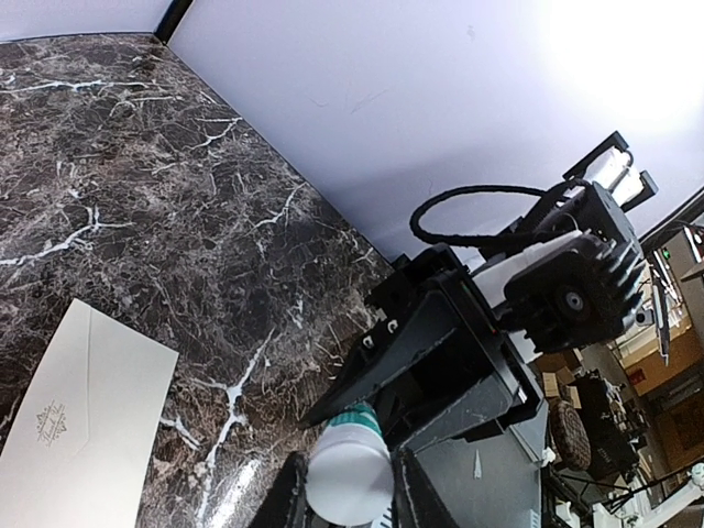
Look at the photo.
The 3D distance between the white cap near (349, 484) and the spot at (578, 343) comes to 0.10 m.
Looking through the camera, the spot at (567, 388) is about 3.03 m away.
The camera is separated from the white cap near (349, 484) by 0.08 m.
In this image, the depth of the spot at (587, 495) is roughly 2.46 m.
A string stretched from the spot at (252, 299) to the spot at (627, 418) would measure 3.92 m.
The depth of the spot at (627, 418) exceeds that of the spot at (252, 299) by 2.28 m.
Between the spot at (50, 369) and the spot at (630, 454), the one lying at greater depth is the spot at (630, 454).
Between the spot at (50, 369) and the spot at (587, 495), the distance is 3.86 m.
